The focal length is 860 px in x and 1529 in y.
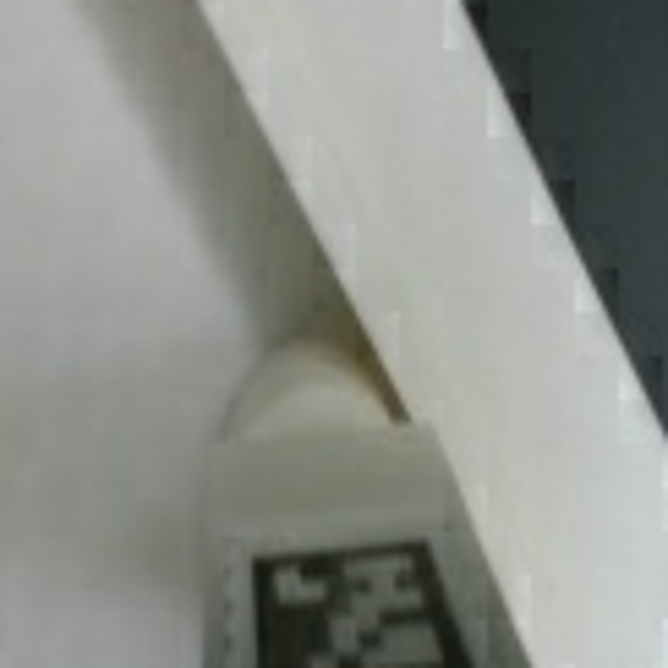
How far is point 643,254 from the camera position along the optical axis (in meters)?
0.156

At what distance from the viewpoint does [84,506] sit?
0.148m

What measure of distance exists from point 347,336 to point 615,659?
5.2 centimetres

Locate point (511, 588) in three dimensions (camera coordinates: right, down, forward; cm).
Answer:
(2.7, 2.2, 12.9)

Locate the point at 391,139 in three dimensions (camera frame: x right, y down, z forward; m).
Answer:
(0.008, -0.015, 0.122)

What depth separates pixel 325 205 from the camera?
122mm

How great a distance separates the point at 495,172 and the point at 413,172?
0.012 m

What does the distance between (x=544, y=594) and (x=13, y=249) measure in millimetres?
91

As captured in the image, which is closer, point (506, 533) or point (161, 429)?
point (506, 533)

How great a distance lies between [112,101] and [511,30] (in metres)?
0.067

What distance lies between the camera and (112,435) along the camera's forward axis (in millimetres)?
148

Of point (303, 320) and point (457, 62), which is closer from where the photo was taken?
point (457, 62)

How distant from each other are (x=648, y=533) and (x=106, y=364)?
8.9cm

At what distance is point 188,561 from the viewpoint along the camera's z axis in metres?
0.151

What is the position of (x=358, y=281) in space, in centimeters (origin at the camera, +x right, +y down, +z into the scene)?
(0.3, -0.4, 12.3)

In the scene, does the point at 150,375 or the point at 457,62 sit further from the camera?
the point at 150,375

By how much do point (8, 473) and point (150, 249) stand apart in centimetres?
3.3

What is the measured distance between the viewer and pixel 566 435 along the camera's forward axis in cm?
12.8

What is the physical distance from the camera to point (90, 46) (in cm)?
14.2

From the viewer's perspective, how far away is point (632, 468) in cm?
12.9

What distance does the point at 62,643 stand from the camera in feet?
0.492
